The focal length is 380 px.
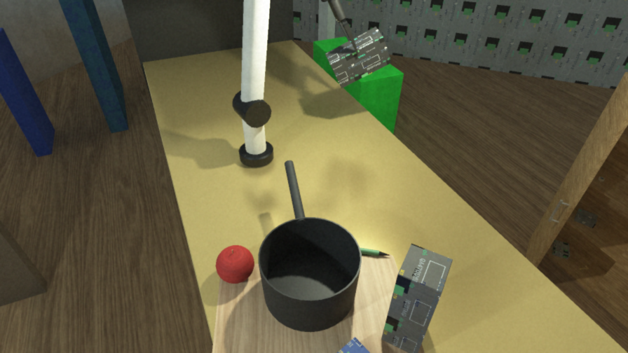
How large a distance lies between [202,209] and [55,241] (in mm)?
1466

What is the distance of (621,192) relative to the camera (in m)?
1.59

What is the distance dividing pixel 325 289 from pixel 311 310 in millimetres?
125

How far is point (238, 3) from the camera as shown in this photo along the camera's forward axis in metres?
1.70

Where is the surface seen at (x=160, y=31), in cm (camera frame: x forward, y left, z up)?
(163.3, 65.7, 62.4)

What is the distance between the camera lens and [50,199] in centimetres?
221.2

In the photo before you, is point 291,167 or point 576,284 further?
point 576,284

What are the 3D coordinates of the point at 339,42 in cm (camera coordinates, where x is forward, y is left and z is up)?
(263.7, -17.7, 93.0)

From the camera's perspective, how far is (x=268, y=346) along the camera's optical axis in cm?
71.4

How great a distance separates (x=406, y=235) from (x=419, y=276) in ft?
1.13

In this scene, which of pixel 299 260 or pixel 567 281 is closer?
pixel 299 260

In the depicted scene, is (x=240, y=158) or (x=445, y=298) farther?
(x=240, y=158)

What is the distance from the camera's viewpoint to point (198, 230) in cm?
93.4

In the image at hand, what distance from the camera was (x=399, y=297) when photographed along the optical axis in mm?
623

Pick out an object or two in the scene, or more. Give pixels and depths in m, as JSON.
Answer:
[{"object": "box", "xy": [415, 298], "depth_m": 0.605}, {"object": "pot", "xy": [308, 268], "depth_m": 0.845}]

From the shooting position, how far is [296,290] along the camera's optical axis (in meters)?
0.80

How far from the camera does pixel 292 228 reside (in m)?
0.82

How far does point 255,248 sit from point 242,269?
0.12m
